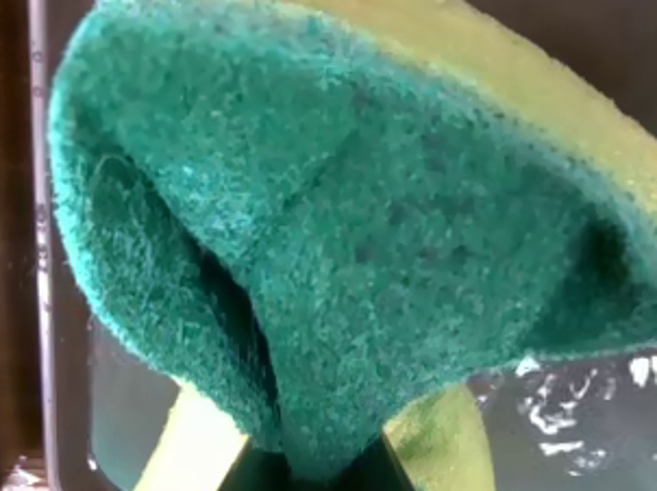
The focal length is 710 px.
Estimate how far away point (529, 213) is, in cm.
6.8
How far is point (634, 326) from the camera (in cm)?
7.2
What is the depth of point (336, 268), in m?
0.072
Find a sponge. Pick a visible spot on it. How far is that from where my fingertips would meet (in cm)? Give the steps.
Where the fingertips would meet: at (314, 451), depth ≈ 9.5 cm
Sponge: at (370, 211), depth ≈ 6.9 cm
Ahead = object depth - fingertip depth = 6.9 - 9.5 = -2.6 cm
Right of the fingertips ≈ 0.6 cm
Down from the fingertips ≈ -3.3 cm
Distance = √(ahead² + right² + down²) = √((-2.6)² + 0.6² + (-3.3)²) = 4.2 cm
